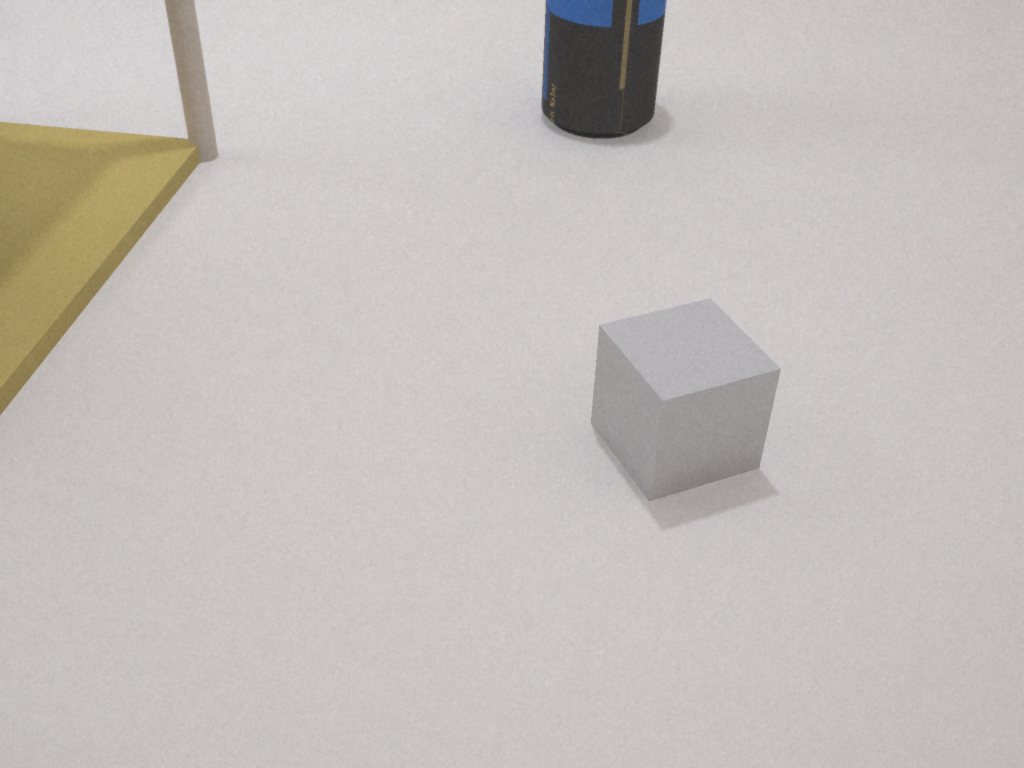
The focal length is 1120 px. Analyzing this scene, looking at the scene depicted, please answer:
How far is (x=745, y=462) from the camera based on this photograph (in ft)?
1.38

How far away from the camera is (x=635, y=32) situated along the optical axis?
0.60 metres

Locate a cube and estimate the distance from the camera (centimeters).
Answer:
[682,397], 38.4 centimeters

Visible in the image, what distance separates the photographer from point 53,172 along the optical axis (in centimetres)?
57.6

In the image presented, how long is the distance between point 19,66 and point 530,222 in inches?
14.43

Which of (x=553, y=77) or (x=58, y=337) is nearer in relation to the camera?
(x=58, y=337)

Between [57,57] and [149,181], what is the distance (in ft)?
0.68

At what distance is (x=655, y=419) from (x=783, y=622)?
0.08 metres

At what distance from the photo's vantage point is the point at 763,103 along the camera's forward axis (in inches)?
26.95

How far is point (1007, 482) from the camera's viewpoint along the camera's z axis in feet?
1.39

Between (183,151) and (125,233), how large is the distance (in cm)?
8.5

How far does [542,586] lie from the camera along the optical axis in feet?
1.24

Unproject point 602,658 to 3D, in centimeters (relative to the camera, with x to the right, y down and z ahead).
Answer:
(2.9, 8.7, 35.5)

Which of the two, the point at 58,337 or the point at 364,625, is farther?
the point at 58,337

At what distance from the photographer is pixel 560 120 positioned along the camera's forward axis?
2.094 feet

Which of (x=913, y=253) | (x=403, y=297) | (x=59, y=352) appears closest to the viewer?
(x=59, y=352)

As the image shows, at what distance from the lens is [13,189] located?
561 mm

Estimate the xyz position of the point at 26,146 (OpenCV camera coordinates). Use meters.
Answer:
(-0.260, -0.127, 0.598)
